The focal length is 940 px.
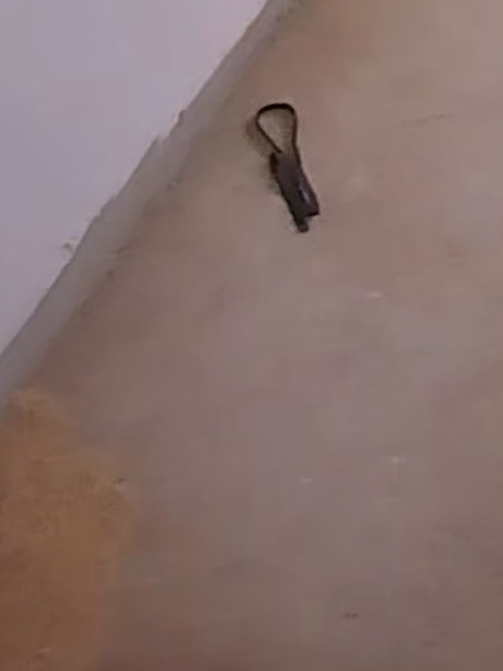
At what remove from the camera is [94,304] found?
171.9 cm

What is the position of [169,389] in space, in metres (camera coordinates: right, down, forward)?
(-0.141, 0.088, 1.686)

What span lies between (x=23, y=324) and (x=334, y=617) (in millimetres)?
664

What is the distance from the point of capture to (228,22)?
1674mm

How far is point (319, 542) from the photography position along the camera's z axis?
1572mm

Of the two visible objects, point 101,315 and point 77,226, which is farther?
point 101,315

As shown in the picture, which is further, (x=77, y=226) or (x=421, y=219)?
(x=421, y=219)

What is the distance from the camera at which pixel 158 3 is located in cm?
143.5

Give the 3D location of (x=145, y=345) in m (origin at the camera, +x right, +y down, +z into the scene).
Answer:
(-0.187, 0.011, 1.701)

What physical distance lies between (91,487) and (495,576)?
0.668 metres

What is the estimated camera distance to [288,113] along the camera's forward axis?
1.888 metres

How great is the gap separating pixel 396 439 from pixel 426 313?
246 mm

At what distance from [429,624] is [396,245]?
661 mm

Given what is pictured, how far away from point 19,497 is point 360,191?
828 millimetres

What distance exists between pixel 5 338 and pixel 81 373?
0.201 metres

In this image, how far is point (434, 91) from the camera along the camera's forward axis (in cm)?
193.6

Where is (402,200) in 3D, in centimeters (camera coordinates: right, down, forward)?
(29.8, -26.6, 183.2)

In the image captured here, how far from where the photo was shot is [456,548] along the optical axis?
153.3cm

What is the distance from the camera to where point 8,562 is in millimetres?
1621

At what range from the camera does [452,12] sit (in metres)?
2.041
